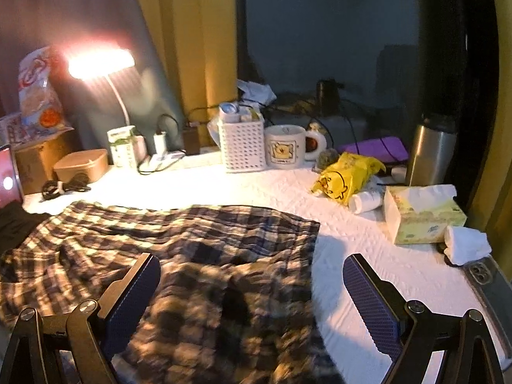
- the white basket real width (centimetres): 8.4
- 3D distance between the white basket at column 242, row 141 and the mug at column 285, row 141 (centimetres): 8.5
